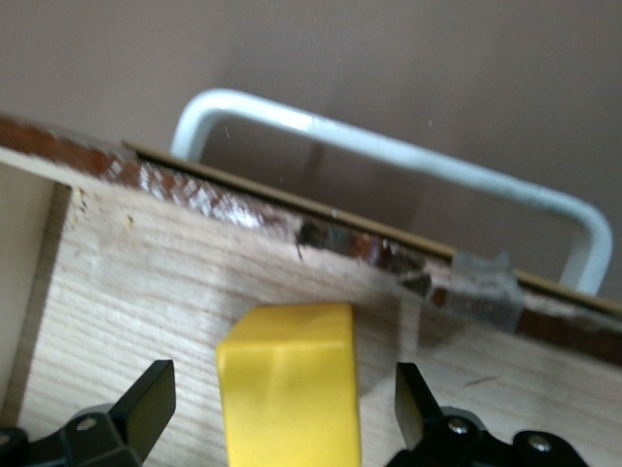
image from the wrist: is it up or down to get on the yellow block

up

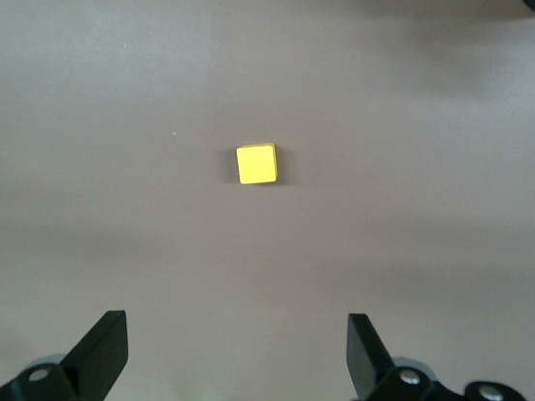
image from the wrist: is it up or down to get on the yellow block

up

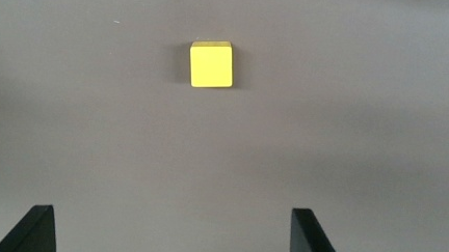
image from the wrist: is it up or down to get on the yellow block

up

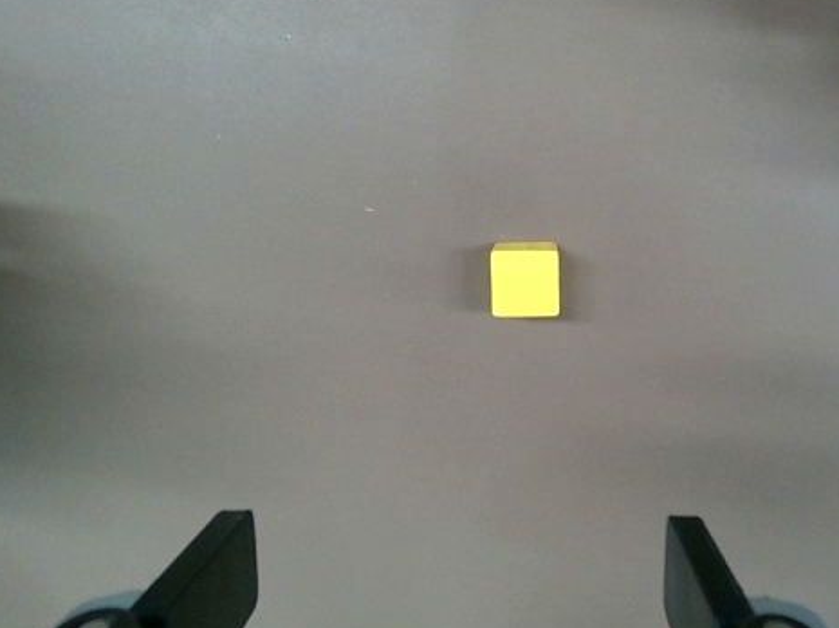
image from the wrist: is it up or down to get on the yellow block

up

